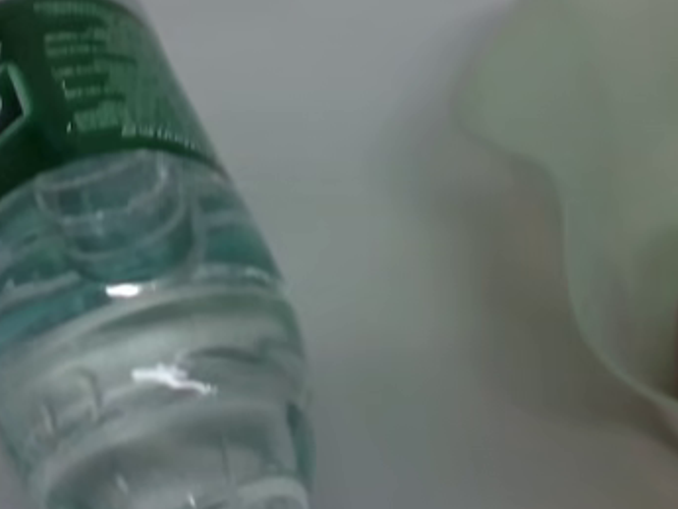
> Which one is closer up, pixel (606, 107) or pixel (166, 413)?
pixel (166, 413)
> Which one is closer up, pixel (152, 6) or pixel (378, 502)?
pixel (378, 502)
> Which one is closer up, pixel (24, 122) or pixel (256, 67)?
pixel (24, 122)
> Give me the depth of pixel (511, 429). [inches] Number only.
10.1
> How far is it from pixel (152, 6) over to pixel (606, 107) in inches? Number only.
5.4
